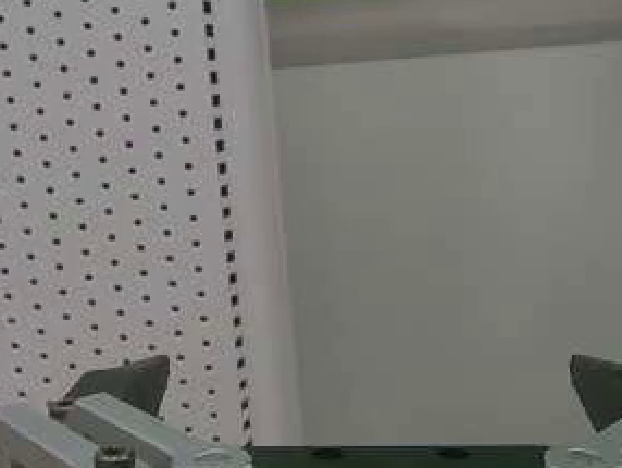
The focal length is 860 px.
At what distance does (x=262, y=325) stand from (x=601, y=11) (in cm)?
66.9

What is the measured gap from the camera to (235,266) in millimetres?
532

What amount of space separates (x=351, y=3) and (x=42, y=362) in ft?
2.024

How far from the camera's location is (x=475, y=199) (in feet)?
3.445

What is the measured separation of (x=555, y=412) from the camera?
3.634 feet

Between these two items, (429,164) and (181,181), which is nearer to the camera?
(181,181)

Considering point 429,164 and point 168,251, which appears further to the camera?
point 429,164

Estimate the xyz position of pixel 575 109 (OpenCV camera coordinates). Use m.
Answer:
(0.320, -0.150, 1.026)

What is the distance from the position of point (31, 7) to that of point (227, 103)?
0.409 feet

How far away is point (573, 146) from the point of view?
1035 millimetres

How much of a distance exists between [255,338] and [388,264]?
0.538 m

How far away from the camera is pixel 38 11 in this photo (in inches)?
19.33

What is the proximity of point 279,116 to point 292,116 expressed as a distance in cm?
1.7

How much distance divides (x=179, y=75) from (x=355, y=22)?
0.543m

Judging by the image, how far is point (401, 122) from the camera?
103.0 centimetres

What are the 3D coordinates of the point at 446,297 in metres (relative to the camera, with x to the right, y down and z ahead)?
(0.170, 0.078, 1.077)

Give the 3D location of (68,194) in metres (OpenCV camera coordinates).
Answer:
(-0.144, -0.024, 0.514)

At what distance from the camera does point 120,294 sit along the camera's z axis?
0.527m

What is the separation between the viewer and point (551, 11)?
1000 millimetres

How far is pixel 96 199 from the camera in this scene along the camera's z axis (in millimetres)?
514
